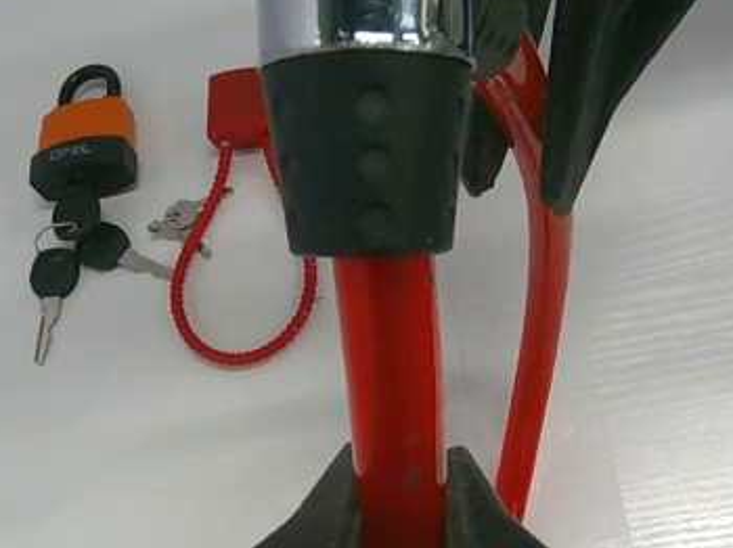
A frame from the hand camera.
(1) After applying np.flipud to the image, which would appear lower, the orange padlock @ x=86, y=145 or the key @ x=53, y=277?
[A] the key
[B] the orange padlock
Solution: [B] the orange padlock
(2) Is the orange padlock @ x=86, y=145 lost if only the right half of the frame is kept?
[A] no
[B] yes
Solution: [B] yes
